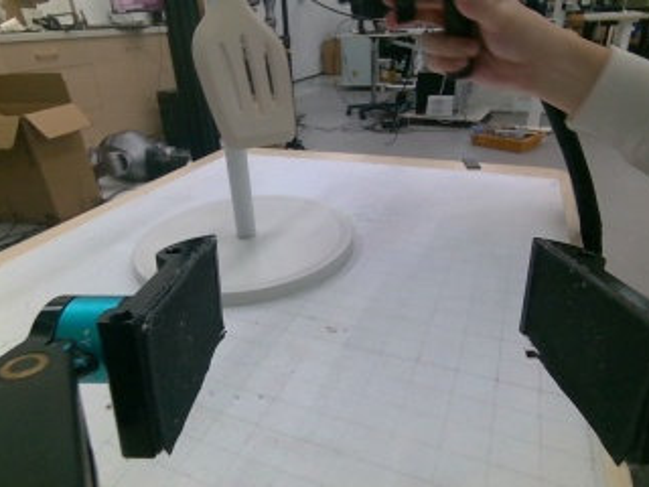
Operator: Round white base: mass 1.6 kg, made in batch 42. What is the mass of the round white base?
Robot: 1.6 kg
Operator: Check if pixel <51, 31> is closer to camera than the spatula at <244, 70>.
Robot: No.
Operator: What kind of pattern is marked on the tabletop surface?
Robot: A faint grid of lines
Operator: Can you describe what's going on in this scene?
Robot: Two black gripper jaws are open over a white tabletop marked with a faint grid, where a pale slotted spatula stands upright on a round white base. A person's hand reaches in at the upper right. Behind the table is a cluttered room with an open cardboard box, cabinets and cables on the floor.
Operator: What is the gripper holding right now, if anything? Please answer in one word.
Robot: Nothing
